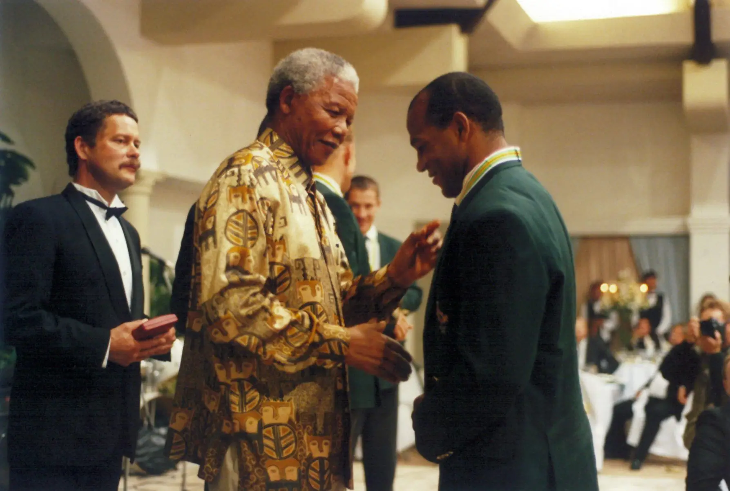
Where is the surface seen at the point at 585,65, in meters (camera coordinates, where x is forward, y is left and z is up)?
(9.04, -2.41, 1.97)

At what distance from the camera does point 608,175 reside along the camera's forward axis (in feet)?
33.0

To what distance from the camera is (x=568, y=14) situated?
8500mm

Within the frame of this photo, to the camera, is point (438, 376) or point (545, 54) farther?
point (545, 54)

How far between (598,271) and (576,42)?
332 cm

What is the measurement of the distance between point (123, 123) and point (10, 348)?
95.1 inches

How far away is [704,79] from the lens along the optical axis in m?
8.58

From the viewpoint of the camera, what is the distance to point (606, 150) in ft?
33.0

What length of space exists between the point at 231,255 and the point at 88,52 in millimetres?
4152

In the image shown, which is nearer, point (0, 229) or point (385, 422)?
point (0, 229)

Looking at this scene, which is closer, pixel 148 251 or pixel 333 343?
pixel 333 343

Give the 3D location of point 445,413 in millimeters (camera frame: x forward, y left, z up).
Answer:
(1565, -152, -317)

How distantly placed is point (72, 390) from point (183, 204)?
460 centimetres

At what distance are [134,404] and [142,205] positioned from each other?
12.2 ft

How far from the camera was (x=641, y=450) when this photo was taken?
21.2ft

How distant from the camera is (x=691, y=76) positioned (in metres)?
8.62

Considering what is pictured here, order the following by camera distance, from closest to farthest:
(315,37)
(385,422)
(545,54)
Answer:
(385,422) → (315,37) → (545,54)

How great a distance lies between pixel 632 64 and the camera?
353 inches

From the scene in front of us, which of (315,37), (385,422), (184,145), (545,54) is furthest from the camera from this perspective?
(545,54)

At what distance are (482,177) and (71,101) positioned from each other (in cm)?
518

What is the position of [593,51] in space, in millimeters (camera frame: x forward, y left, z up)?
(8484, -2342, 1988)

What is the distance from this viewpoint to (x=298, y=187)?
180 cm

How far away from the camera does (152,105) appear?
18.6 feet
